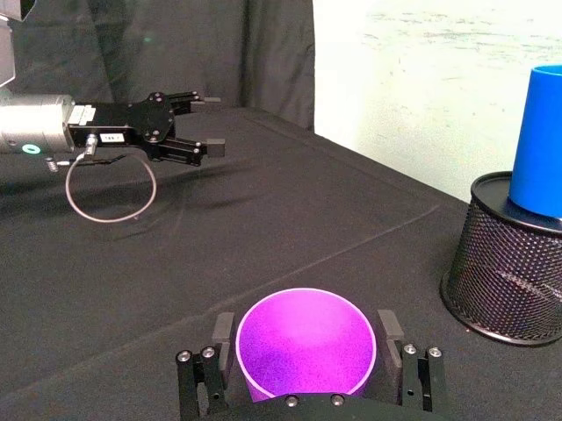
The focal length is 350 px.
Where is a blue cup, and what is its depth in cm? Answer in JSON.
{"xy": [536, 190], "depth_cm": 21.1}
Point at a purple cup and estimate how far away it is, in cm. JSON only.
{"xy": [305, 341], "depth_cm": 17.4}
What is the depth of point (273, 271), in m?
0.322
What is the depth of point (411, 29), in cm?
73.9
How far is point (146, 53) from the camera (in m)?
0.721
